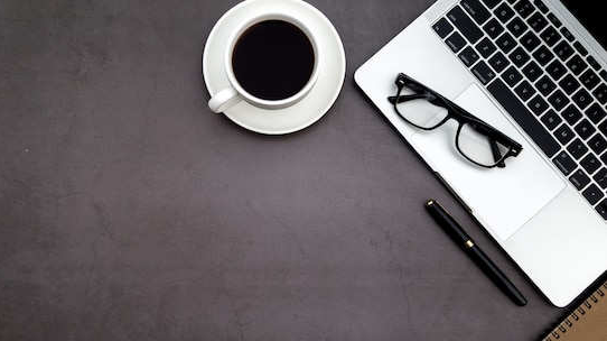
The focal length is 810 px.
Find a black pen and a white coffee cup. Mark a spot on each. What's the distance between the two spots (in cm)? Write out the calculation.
Black pen: at (474, 250), depth ≈ 71.6 cm
White coffee cup: at (268, 62), depth ≈ 69.6 cm
Offset in the image plane ≈ 24.5 cm
Depth offset = 71.6 - 69.6 = 2.0 cm
Distance = √(offset in the image plane² + depth offset²) = √(24.5² + 2.0²) = 24.6 cm
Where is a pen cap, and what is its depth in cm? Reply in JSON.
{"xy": [448, 223], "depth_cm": 71.8}
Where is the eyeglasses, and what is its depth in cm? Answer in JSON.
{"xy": [445, 110], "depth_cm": 71.5}
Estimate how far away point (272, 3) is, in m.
0.718
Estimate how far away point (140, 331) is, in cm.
73.7
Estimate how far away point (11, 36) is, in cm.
74.9
